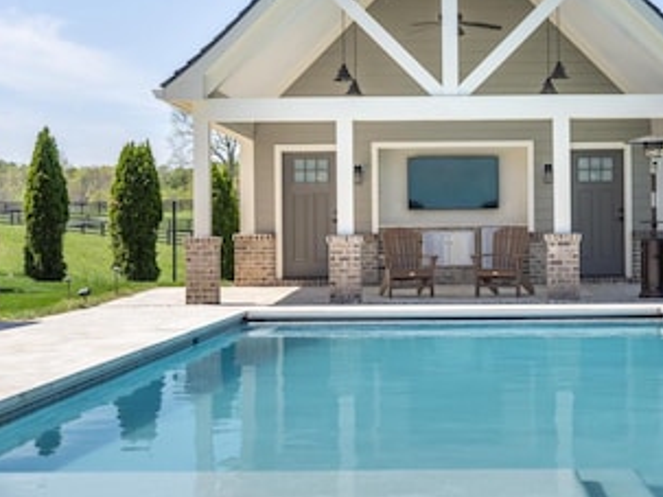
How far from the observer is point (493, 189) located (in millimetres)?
15862

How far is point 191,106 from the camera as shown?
13335mm

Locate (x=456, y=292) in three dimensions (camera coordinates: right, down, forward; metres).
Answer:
(1.74, 0.61, 14.62)

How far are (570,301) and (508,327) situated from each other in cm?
155

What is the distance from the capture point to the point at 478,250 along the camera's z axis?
14.9m

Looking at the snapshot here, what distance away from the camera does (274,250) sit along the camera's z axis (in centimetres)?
1649

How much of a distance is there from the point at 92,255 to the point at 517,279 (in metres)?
18.5

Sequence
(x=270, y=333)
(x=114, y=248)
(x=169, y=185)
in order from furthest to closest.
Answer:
1. (x=169, y=185)
2. (x=114, y=248)
3. (x=270, y=333)

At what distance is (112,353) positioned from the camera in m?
8.76

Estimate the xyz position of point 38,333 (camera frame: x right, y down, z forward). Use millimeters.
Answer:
(-2810, 817, 10618)

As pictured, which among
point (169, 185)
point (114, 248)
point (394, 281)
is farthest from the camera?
point (169, 185)

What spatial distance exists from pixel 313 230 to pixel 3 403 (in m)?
10.2

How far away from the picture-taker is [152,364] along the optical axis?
30.6 feet

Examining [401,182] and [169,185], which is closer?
[401,182]

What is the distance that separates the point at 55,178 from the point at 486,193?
8885 millimetres

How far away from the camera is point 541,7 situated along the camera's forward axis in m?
12.0

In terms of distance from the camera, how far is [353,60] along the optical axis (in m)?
15.9

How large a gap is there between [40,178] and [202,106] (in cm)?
819

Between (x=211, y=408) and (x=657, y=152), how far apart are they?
10.0 meters

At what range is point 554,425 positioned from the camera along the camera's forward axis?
21.3 feet

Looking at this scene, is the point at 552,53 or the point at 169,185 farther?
the point at 169,185

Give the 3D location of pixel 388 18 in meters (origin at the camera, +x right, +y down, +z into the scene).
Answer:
(0.87, -3.51, 15.95)
